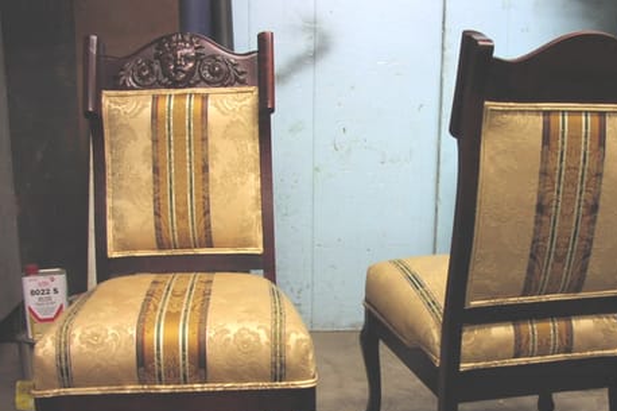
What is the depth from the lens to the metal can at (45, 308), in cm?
199.4
